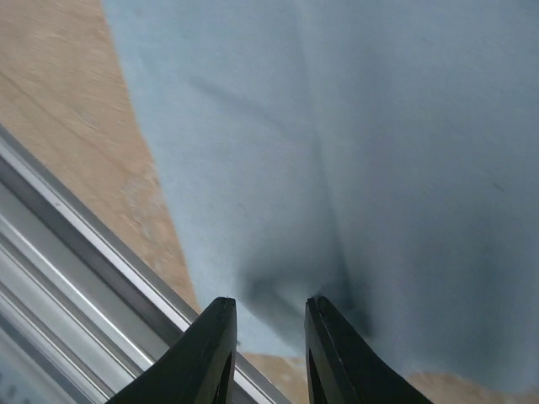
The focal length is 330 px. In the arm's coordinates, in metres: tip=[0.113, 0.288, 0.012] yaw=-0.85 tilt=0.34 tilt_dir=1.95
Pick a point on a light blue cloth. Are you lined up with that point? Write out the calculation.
Light blue cloth: at (349, 140)
Going straight down, the gripper lands at: (277, 304)
Offset right in the picture ≈ 0.018 m
Offset up in the picture ≈ 0.051 m
Picture right, in the arm's axes = (cos(yaw), sin(yaw)) = (cos(-0.85), sin(-0.85)) = (0.660, -0.751)
Picture up, in the arm's axes = (-sin(yaw), cos(yaw)) = (0.751, 0.660)
Move = offset right × picture right + offset up × picture up = 0.018 × (0.660, -0.751) + 0.051 × (0.751, 0.660) = (0.050, 0.020) m
Goal = tip + move = (0.113, 0.288) + (0.050, 0.020) = (0.163, 0.308) m
Length of the move = √(0.050² + 0.020²) = 0.054 m
Lined up (within 0.02 m)? 0.054 ≥ 0.02, so no
